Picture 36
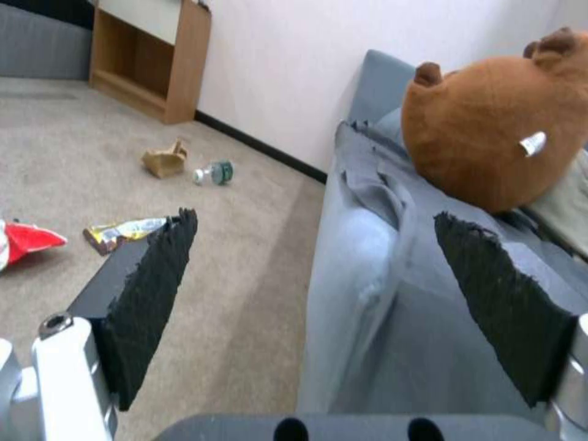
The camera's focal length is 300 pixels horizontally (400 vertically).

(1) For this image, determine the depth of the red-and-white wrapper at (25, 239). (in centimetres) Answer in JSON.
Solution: {"answer_cm": 47.2}
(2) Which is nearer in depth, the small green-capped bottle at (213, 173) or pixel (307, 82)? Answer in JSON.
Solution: {"answer": "small green-capped bottle at (213, 173)"}
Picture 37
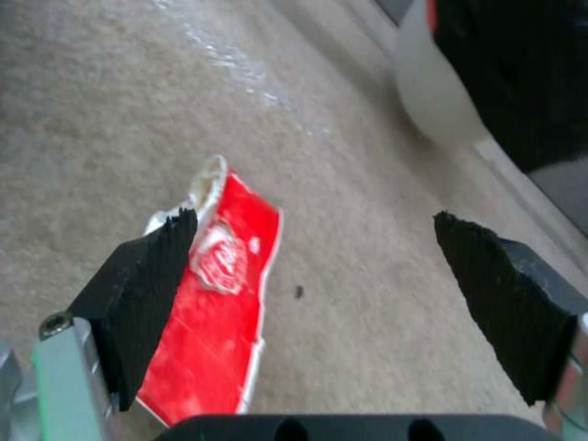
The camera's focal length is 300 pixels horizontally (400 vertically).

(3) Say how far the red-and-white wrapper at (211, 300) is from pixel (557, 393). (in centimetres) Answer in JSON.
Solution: {"answer_cm": 15.9}
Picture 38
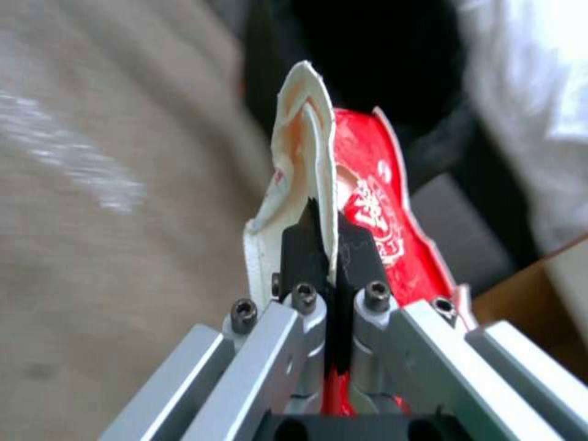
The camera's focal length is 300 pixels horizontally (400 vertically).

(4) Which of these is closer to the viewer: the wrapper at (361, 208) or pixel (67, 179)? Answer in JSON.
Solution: {"answer": "wrapper at (361, 208)"}
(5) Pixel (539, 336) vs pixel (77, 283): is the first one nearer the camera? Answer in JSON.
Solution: {"answer": false}
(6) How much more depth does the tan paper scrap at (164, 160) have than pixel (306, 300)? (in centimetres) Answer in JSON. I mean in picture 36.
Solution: {"answer_cm": 20.8}
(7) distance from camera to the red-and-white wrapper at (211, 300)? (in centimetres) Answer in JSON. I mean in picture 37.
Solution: {"answer_cm": 18.3}
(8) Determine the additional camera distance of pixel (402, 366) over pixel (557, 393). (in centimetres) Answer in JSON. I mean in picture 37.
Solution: {"answer_cm": 22.6}
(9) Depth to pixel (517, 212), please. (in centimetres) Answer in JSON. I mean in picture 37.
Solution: {"answer_cm": 65.6}
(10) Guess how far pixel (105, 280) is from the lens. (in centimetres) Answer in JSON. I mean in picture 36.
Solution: {"answer_cm": 7.8}
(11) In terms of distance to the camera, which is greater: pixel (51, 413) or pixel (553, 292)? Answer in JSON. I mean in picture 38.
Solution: {"answer": "pixel (553, 292)"}
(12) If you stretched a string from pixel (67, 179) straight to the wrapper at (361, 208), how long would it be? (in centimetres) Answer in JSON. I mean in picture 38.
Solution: {"answer_cm": 34.1}
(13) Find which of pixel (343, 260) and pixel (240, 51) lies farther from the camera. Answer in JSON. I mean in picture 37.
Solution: {"answer": "pixel (240, 51)"}
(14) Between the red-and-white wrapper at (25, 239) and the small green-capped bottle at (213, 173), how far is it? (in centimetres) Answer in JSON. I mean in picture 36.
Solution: {"answer_cm": 62.4}
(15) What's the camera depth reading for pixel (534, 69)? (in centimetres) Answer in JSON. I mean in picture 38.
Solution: {"answer_cm": 64.8}
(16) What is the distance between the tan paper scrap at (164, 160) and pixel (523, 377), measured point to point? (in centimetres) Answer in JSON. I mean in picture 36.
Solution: {"answer_cm": 101.4}
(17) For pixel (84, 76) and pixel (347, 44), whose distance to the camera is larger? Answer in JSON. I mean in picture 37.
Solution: {"answer": "pixel (347, 44)"}
